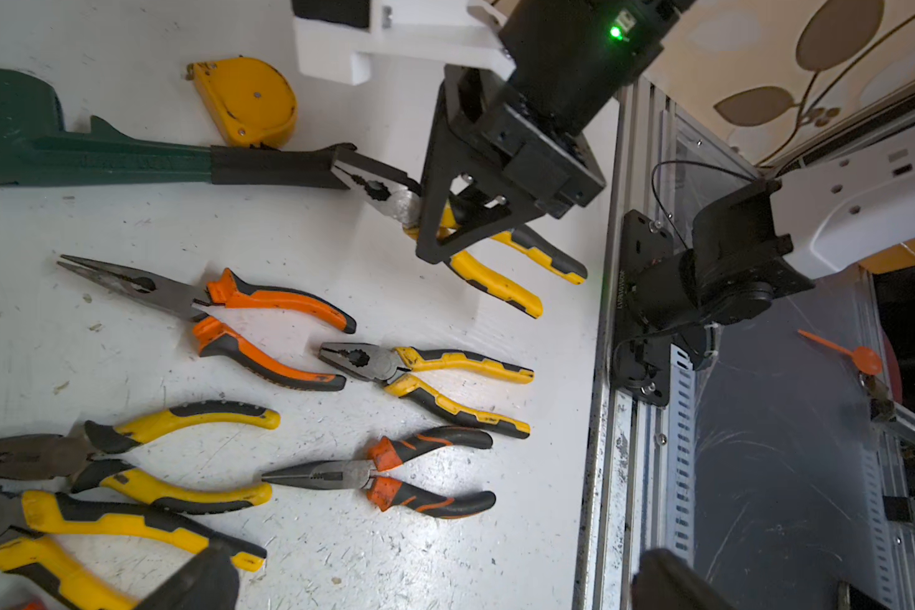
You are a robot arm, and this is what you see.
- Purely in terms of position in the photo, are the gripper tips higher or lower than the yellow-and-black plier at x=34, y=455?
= Lower.
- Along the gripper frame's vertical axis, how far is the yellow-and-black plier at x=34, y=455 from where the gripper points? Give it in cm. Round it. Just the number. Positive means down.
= 6
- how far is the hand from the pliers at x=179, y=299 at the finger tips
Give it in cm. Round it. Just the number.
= 22
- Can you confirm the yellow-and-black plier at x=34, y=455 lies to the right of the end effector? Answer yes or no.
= No.
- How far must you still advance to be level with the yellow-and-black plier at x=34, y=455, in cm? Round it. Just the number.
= 10
